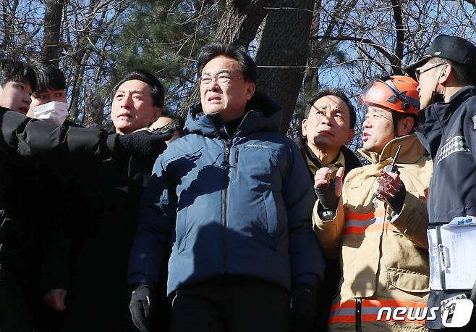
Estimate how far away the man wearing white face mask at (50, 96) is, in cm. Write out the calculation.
Edge pixels: (49, 63), (47, 119)
True size: about 33.9 cm
Size in the image = sqrt((49 - 47)^2 + (119 - 63)^2) = 56 px
Focal length: about 730 px
Distance = focal length * true size / size in the image = 730 * 33.9 / 56 = 441.9 cm
